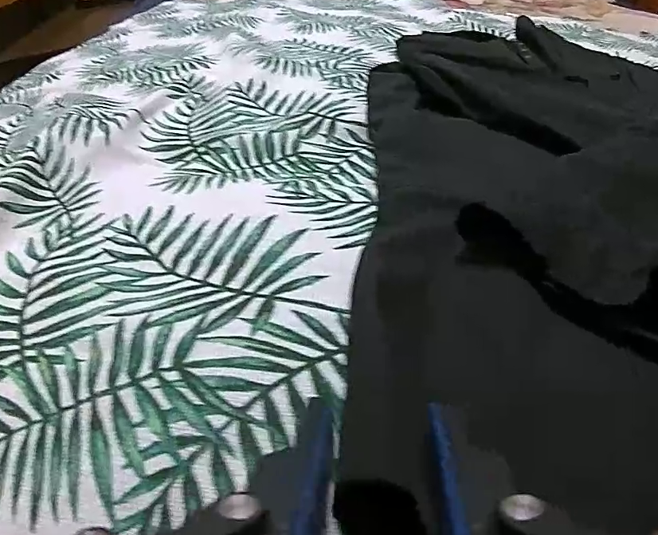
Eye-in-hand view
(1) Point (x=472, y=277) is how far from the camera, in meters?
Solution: ~0.169 m
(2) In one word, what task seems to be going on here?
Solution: Folding
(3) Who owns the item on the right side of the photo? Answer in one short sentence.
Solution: I can't tell from the photo who owns it.
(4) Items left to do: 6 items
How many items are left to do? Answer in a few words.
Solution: 6 items
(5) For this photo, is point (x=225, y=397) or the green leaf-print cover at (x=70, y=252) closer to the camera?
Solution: point (x=225, y=397)
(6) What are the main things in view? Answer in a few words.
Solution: Black garment, leaf-print cloth, gripper jaws
